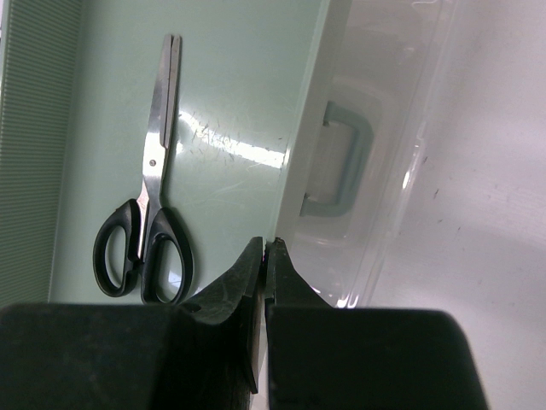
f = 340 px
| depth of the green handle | 14.2 inches |
